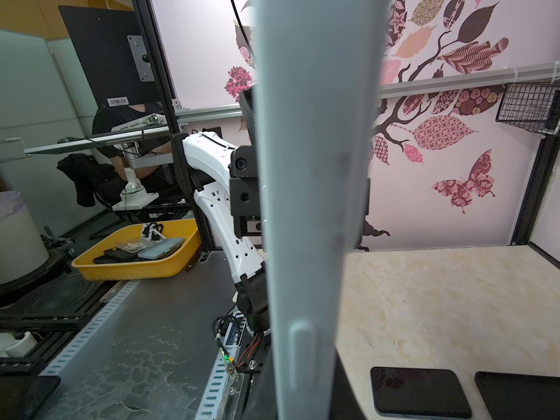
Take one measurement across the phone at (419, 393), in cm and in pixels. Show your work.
Physical size ≈ 14.6 cm
Opposite edges: (372, 391), (464, 395)
Size in pixels = sqrt((464 - 372)^2 + (395 - 391)^2) = 92 px
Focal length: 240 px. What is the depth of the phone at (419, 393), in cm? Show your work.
Distance from the camera = focal length * physical size / size in pixels = 240 * 14.6 / 92 = 38.1 cm
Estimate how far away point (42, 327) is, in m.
0.581
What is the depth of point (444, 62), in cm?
60.2
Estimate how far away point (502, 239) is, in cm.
78.3
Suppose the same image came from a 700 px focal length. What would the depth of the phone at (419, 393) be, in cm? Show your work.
Distance from the camera = focal length * physical size / size in pixels = 700 * 14.6 / 92 = 111.1 cm
